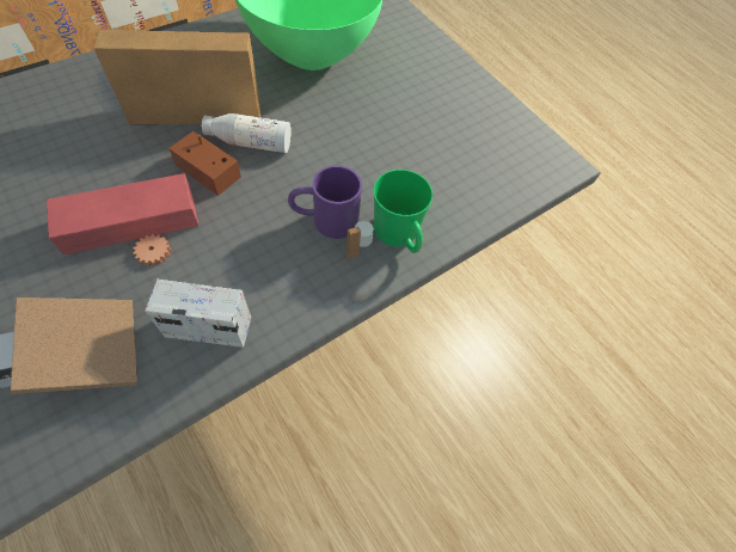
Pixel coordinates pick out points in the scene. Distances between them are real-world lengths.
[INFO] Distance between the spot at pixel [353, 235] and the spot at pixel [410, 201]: 12.7 cm
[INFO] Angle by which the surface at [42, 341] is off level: 28 degrees
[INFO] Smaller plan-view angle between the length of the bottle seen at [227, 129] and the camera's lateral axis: 7 degrees
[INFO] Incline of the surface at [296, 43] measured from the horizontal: 74 degrees
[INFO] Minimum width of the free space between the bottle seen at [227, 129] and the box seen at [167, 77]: 1.2 cm
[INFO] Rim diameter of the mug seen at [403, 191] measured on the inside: 8.0 cm
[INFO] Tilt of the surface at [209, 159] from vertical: 90 degrees
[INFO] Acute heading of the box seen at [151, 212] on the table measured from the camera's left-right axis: 19 degrees
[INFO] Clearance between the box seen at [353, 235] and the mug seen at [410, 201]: 3.6 cm
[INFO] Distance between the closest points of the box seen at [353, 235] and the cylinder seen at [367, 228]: 1.0 cm
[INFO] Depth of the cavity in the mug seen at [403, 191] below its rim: 8.2 cm
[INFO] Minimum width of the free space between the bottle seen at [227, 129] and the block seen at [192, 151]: 1.6 cm
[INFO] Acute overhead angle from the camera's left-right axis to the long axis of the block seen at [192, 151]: 37 degrees
